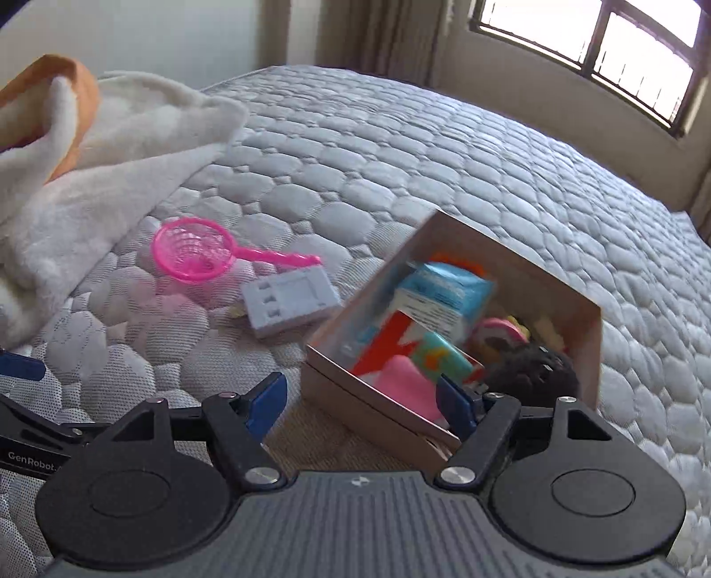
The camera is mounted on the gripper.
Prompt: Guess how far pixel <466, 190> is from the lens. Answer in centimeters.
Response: Approx. 48.0cm.

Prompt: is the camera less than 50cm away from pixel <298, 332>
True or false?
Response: True.

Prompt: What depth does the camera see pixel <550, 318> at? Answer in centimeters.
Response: Approx. 29.3cm.

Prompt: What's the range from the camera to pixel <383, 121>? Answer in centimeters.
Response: Approx. 62.8cm.

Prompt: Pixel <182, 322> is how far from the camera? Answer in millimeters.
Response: Approx. 262mm.

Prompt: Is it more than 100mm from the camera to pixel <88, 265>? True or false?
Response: True.

